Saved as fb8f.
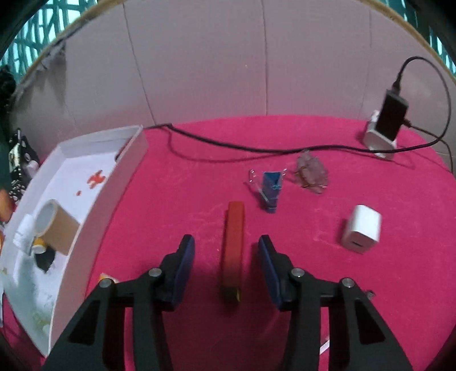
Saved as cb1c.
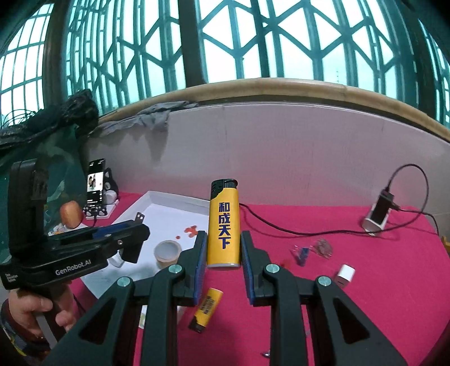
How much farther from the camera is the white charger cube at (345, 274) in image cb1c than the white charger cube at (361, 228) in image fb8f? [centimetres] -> 10.2
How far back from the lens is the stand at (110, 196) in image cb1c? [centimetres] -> 47.2
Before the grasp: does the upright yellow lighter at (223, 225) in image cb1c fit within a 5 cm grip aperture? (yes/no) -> yes
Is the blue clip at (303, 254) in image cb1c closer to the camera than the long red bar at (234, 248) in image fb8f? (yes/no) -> no
